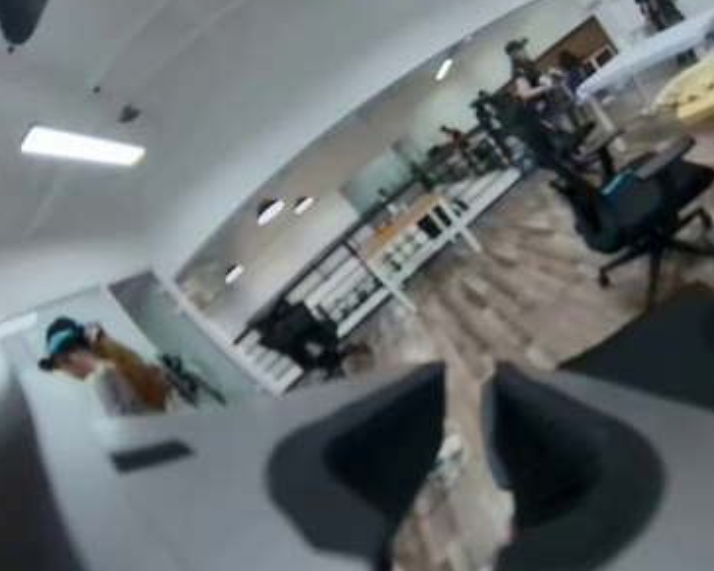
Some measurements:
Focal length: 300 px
### If you measured from the camera, would point (540, 269) or point (377, 240) be closer?
[A] point (377, 240)
[B] point (540, 269)
[B]

### I'm checking: point (446, 293) further than 20 feet from the camera?
[A] No
[B] Yes
[A]

### the depth at point (379, 318)?
[A] 12.4 feet
[B] 21.3 feet
[C] 36.6 feet
[A]

### Please tell me the depth of point (479, 318) as seen from the camera.
[A] 6.7 feet
[B] 10.7 feet
[A]

### distance camera point (587, 116)
[A] 6.3 feet
[B] 12.6 feet
[C] 4.4 feet
[D] 8.9 feet
[D]

### Give me the depth of point (591, 14).
[A] 9.3 feet
[B] 19.1 feet
[A]

